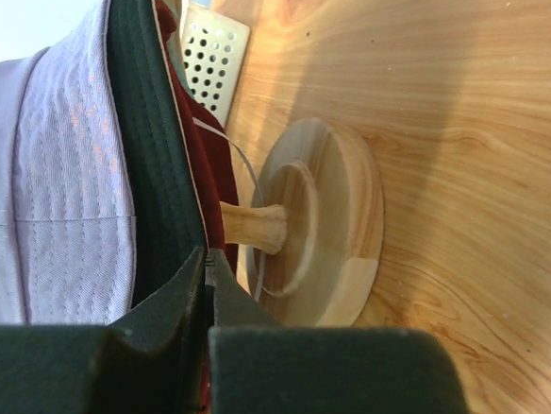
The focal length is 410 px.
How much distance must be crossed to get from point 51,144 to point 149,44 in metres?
0.06

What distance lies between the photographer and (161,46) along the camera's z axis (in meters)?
0.15

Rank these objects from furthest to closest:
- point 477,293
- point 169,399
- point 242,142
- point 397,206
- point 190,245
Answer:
1. point 242,142
2. point 397,206
3. point 477,293
4. point 190,245
5. point 169,399

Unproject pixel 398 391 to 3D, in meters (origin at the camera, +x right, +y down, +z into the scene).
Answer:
(0.009, 0.014, 0.032)

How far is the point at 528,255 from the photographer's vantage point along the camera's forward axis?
0.15 meters

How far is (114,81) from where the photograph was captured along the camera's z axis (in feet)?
0.50

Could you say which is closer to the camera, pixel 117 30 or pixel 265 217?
pixel 117 30

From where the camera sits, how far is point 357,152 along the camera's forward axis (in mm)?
227

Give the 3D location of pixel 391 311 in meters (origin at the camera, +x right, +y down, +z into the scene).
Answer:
(0.057, 0.053, 0.213)

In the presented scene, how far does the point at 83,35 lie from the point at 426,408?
0.18 meters

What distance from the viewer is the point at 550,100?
15.5cm

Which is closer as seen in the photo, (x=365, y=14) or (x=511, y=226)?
(x=511, y=226)

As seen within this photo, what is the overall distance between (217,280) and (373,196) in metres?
0.13

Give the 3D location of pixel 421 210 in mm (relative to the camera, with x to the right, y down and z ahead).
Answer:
(69, 2, 204)

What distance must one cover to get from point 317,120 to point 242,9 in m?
0.35

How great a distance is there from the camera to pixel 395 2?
0.24 meters

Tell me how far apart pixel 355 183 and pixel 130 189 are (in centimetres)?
11.6

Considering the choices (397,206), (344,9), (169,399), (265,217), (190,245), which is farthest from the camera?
(344,9)

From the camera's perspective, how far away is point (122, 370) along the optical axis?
0.04 meters

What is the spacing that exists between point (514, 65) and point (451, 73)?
0.03m

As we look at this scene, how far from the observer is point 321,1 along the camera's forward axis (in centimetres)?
32.9

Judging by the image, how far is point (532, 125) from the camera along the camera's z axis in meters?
0.16
